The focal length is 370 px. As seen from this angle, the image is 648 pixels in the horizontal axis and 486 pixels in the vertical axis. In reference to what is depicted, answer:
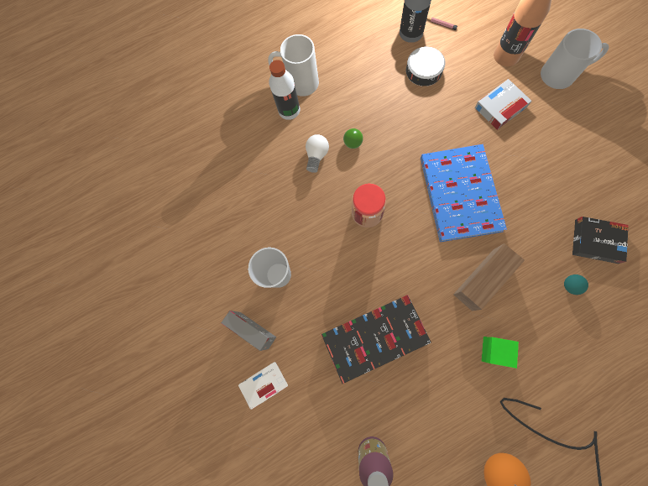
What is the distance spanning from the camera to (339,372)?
70.3cm

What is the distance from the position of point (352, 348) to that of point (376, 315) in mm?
79

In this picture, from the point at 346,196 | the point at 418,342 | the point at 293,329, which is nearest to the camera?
the point at 418,342

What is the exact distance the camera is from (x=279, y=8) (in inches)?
37.45

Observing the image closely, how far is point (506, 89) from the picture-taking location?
826 millimetres

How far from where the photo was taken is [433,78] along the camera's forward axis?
2.766ft

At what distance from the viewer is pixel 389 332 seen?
0.71 m

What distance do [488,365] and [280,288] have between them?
439 millimetres

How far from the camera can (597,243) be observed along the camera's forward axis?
2.413ft

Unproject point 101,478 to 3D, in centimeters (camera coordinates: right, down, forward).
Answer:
(-42.8, 45.5, 72.7)

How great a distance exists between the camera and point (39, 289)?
2.706 feet

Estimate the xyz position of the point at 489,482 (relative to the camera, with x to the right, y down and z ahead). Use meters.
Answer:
(0.282, 0.408, 0.637)

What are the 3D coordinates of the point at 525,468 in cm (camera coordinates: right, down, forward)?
(34.1, 38.4, 63.4)

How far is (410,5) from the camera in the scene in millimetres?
806

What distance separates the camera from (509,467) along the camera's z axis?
2.058 ft

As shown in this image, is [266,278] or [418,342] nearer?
[418,342]

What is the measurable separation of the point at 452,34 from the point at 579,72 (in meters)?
0.29

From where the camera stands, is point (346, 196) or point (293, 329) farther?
point (346, 196)

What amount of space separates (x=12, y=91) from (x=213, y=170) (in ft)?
1.93

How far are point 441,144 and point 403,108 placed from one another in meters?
0.12

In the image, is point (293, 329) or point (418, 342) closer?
point (418, 342)

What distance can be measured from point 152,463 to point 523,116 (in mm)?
1062

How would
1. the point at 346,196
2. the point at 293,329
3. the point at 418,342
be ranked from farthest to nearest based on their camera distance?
1. the point at 346,196
2. the point at 293,329
3. the point at 418,342
